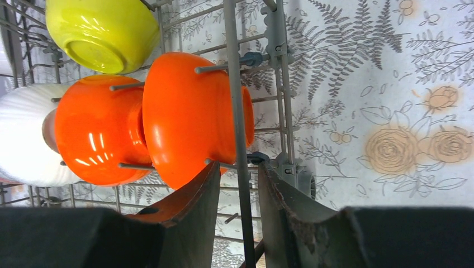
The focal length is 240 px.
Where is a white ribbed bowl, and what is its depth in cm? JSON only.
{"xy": [30, 161], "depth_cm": 23.4}
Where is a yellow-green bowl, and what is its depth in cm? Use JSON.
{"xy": [103, 30], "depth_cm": 22.2}
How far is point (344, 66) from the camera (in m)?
0.225
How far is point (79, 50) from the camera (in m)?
0.244
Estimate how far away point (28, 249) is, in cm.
3.1
